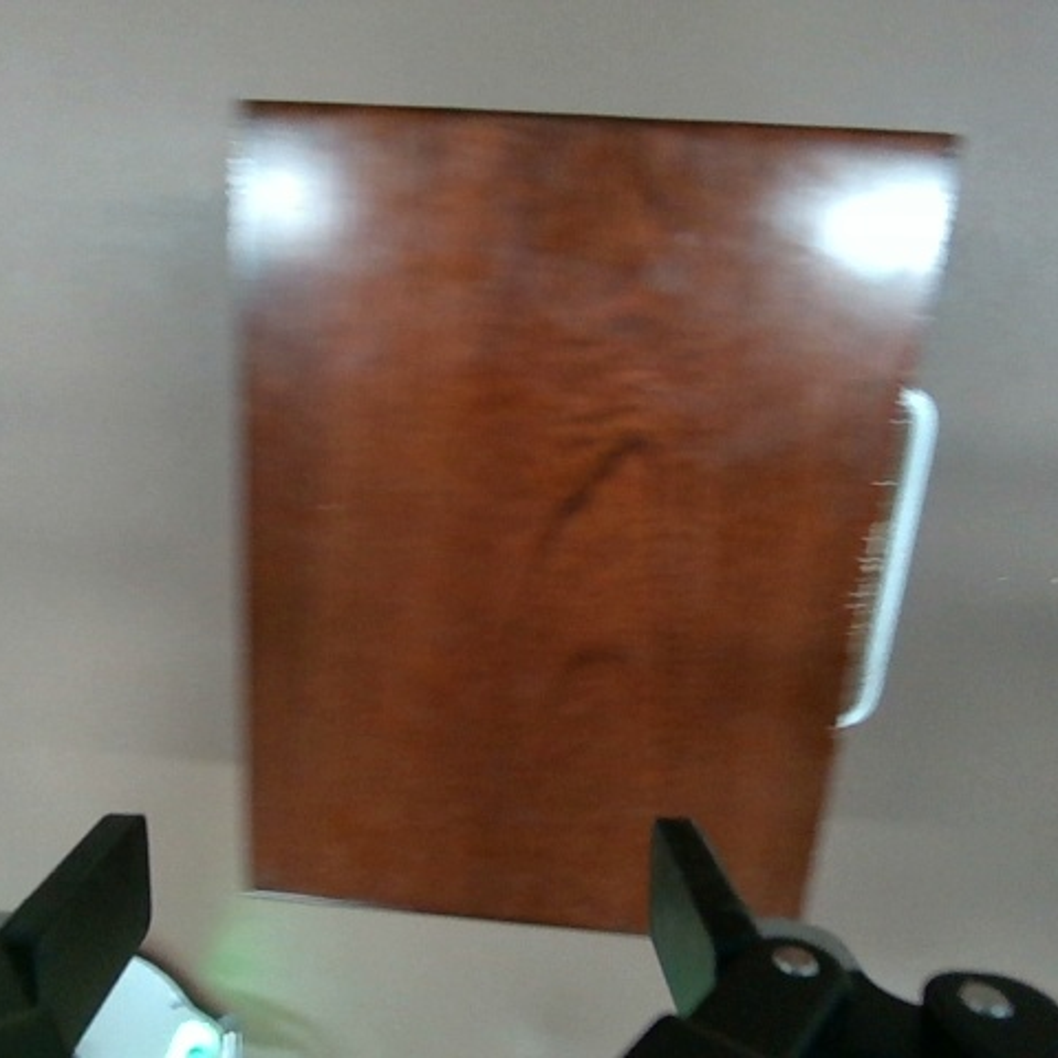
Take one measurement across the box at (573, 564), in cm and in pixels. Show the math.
Actual span ≈ 33.8 cm
Opposite edges: (556, 925), (596, 119)
Span in the image = √((596 − 556)² + (925 − 119)²) = 807 px
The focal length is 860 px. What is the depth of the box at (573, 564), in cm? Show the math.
Depth = focal length × actual span ÷ span in the image = 860 × 33.8 ÷ 807 = 36.0 cm
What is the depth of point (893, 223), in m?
0.303
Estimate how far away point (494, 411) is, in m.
0.332
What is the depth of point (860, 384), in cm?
31.8
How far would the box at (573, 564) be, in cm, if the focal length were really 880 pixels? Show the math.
Depth = focal length × actual span ÷ span in the image = 880 × 33.8 ÷ 807 = 36.9 cm
